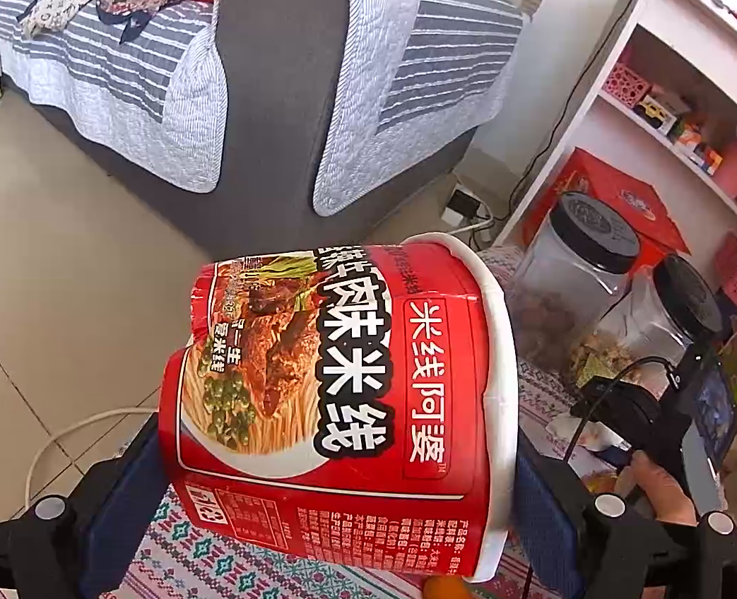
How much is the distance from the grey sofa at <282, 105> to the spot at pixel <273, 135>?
1.7 inches

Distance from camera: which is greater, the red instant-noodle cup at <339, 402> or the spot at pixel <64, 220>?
The spot at pixel <64, 220>

